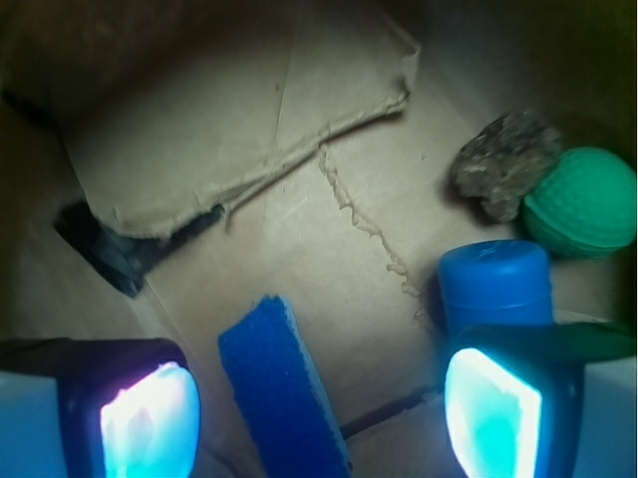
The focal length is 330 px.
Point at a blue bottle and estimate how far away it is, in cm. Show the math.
Position in the image: (495, 284)
Edges: (439, 294), (550, 278)
Size in the image = √((550 − 439)² + (294 − 278)²) = 112 px
Actual size ≈ 3.4 cm
Distance = focal length × actual size / size in the image = 330 × 3.4 / 112 = 10.0 cm
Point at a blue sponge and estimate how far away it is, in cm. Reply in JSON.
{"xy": [282, 388], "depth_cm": 11.2}
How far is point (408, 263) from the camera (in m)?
0.14
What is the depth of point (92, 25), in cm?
12.9
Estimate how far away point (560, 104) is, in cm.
12.2
